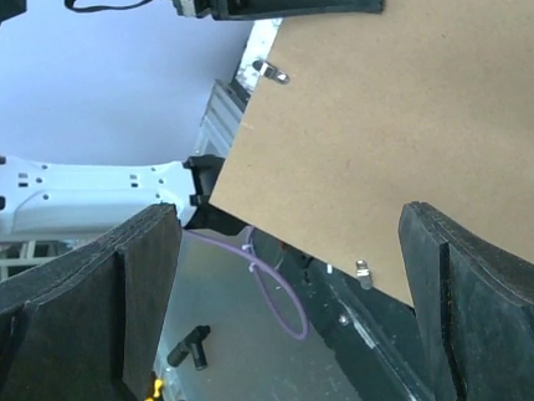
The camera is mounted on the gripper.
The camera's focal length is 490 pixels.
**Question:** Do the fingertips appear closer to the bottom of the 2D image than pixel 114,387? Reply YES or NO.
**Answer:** NO

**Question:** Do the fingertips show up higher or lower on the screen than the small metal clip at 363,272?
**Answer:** Higher

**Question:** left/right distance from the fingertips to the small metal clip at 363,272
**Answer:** Right 3.9 cm

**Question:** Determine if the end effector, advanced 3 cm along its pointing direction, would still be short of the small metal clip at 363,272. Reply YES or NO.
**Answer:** YES

